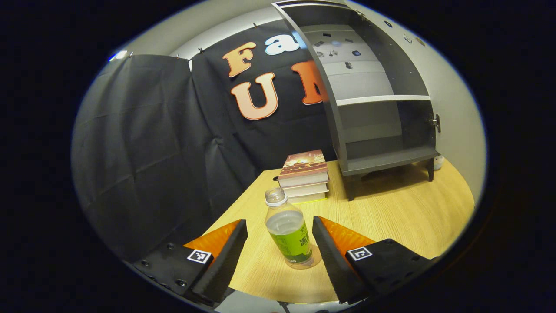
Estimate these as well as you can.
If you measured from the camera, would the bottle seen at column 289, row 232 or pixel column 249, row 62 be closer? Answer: the bottle seen at column 289, row 232
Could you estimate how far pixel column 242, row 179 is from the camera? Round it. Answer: ~99 cm
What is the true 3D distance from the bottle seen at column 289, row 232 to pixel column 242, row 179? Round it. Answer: ~88 cm
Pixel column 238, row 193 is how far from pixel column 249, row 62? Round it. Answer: ~105 cm
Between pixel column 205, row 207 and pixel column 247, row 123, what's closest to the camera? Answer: pixel column 205, row 207
